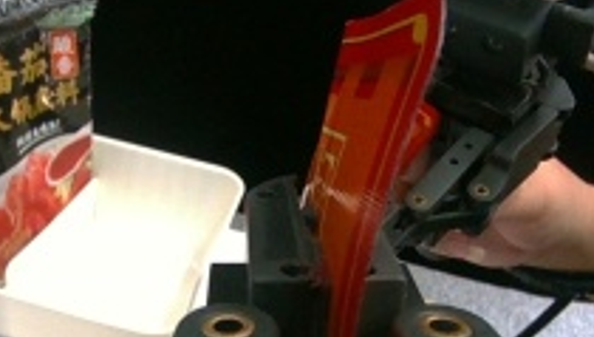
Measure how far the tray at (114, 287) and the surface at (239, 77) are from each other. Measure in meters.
0.718 meters

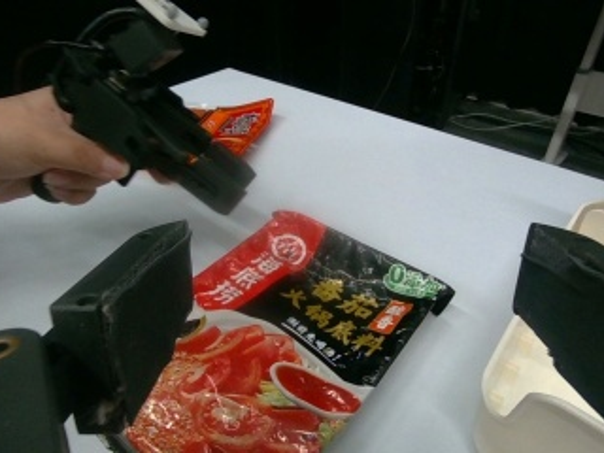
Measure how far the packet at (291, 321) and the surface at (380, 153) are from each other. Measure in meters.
0.279 meters

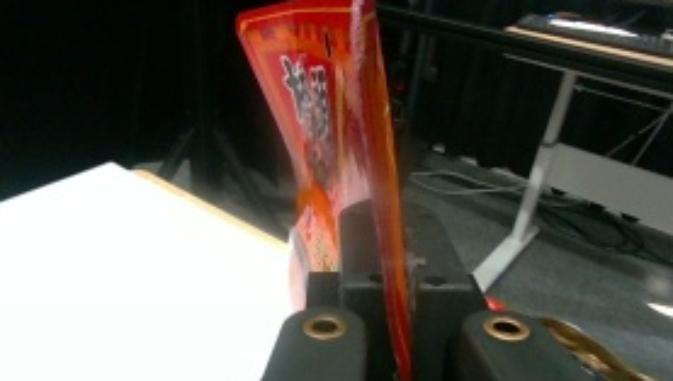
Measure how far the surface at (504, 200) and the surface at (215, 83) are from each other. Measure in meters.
1.221 meters

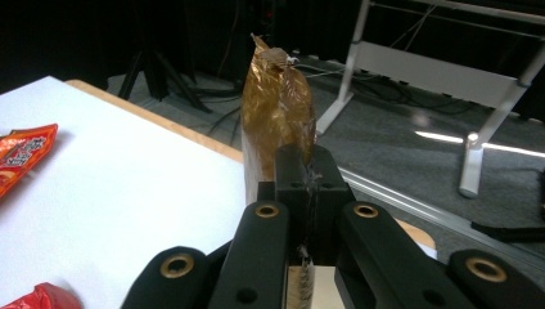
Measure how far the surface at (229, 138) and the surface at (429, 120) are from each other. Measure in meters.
1.203 meters

